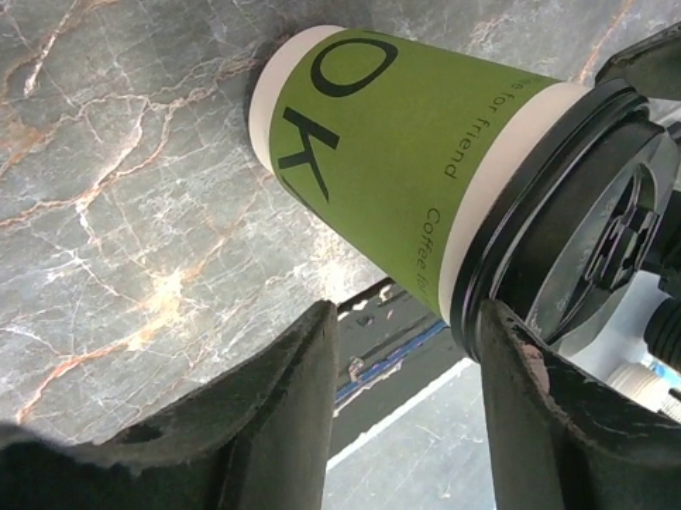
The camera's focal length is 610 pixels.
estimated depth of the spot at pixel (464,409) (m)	0.485
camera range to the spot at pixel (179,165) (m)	0.214
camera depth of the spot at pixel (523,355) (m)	0.100
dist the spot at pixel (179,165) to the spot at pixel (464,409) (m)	0.348
